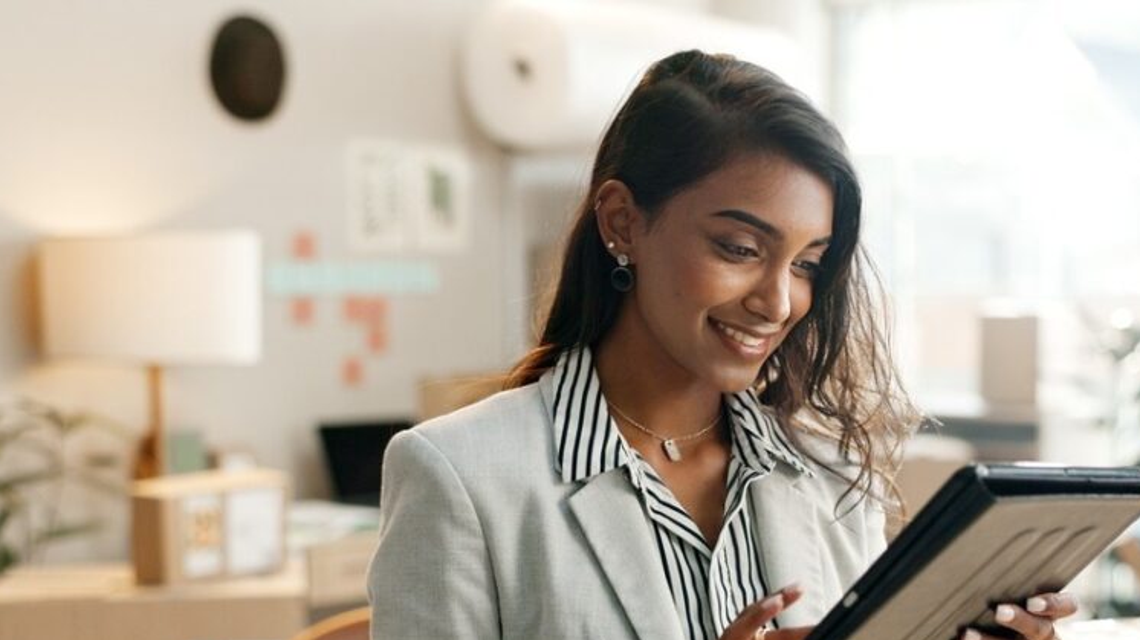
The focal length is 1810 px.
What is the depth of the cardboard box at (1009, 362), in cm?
662.1
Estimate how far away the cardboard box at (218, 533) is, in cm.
448.4
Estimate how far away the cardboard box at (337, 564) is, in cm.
497.7
